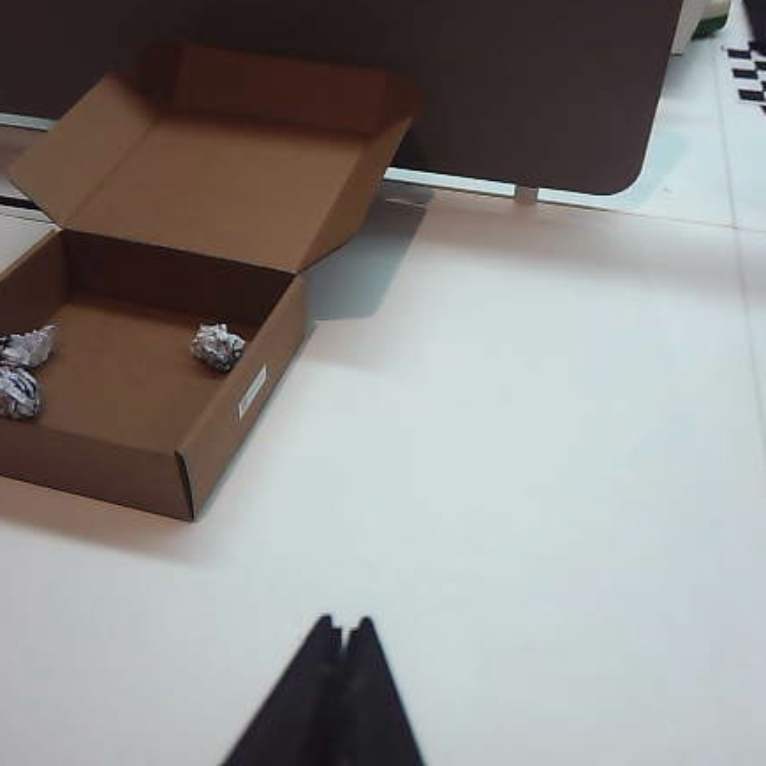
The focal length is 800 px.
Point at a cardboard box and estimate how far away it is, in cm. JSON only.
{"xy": [208, 171], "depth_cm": 67.1}
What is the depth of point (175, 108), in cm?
73.4
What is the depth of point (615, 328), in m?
0.651
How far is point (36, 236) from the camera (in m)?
0.710
